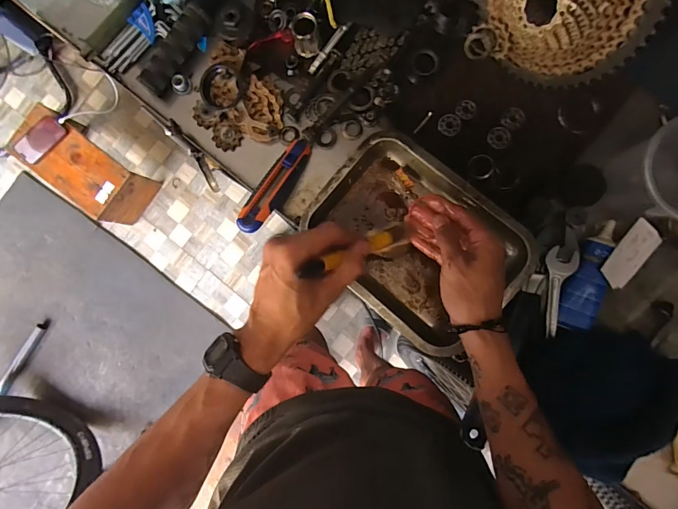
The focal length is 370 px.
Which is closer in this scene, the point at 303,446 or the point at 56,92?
the point at 303,446

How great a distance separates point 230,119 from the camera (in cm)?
51.9

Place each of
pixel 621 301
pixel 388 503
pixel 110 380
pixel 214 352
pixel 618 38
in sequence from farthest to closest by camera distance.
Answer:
pixel 110 380 > pixel 621 301 > pixel 618 38 > pixel 214 352 > pixel 388 503

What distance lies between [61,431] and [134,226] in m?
0.815

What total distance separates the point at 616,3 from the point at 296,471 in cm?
54.4

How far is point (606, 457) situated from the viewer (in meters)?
0.444

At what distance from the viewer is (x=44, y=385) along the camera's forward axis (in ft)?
4.837

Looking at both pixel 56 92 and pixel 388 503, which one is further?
pixel 56 92

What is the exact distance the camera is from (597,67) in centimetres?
41.5

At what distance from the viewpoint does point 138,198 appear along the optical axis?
138.9 cm

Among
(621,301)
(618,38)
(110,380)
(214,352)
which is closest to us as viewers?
(214,352)

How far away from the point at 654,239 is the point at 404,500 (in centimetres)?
43.4

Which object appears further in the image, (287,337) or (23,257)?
(23,257)

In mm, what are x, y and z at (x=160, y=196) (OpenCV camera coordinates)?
(-695, -226, 1458)

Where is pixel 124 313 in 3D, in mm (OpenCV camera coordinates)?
(-852, 234, 1487)

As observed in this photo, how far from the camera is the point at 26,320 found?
58.46 inches

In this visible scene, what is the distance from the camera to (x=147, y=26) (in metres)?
0.512

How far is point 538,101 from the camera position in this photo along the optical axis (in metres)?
0.488

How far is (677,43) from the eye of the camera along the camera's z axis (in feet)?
1.385

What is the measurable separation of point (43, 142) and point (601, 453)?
162.0cm

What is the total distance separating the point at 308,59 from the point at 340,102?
7.9 cm

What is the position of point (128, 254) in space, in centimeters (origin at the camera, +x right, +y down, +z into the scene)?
(-83.5, 0.1, 148.3)

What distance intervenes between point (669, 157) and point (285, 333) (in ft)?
1.570
